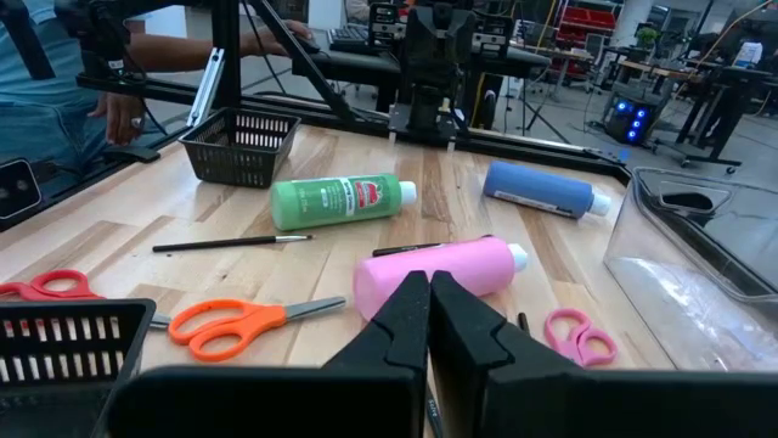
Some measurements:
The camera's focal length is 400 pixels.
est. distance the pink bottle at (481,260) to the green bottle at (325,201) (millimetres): 165
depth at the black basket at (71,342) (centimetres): 22
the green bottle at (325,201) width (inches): 2
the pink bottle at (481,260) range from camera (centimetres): 33
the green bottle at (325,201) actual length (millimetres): 165
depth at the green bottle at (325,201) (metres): 0.40
